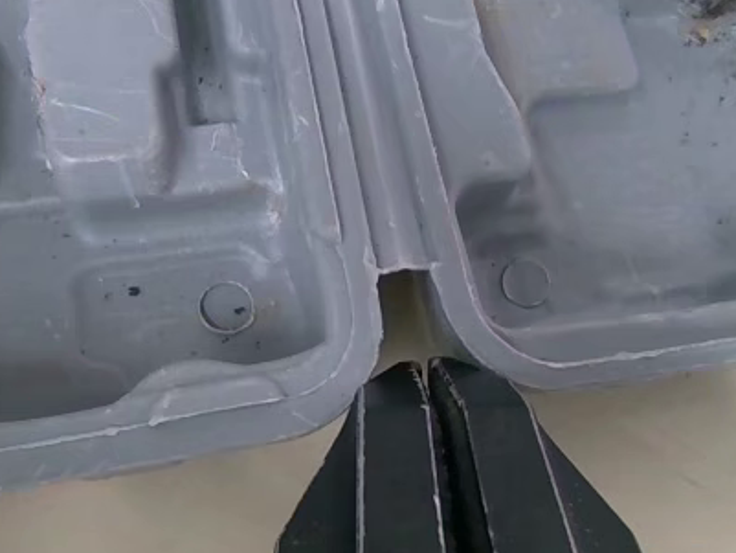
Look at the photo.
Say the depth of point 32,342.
Estimated at 10 cm.

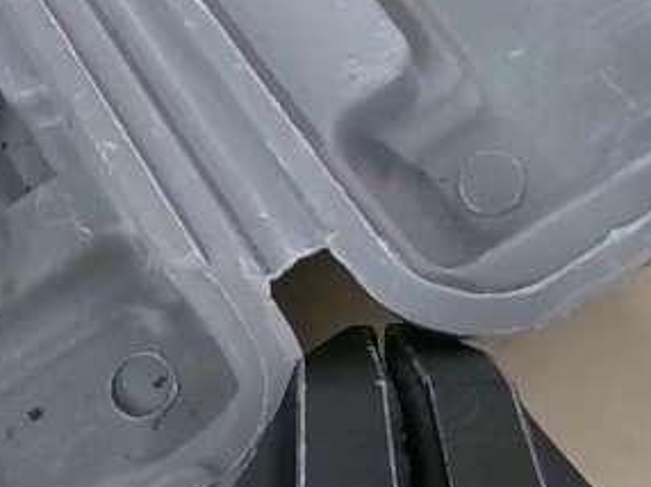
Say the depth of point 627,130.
Estimated at 10 cm.

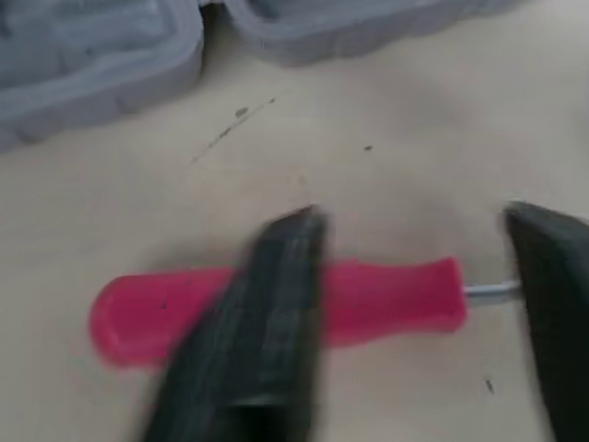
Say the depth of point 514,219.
Estimated at 9 cm.

